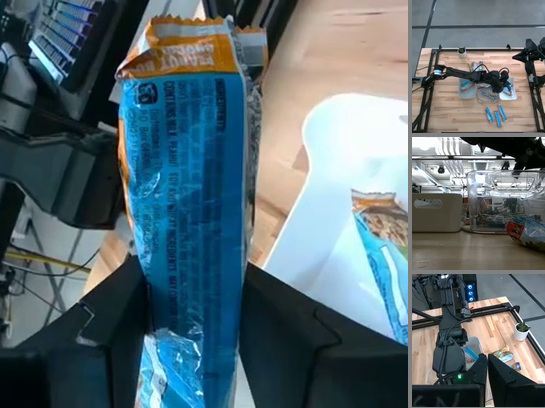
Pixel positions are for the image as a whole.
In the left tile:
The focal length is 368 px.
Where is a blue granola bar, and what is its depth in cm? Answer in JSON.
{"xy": [187, 170], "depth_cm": 7.9}
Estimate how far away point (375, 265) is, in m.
0.217
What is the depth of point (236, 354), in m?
0.091
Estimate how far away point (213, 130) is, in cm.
7.7
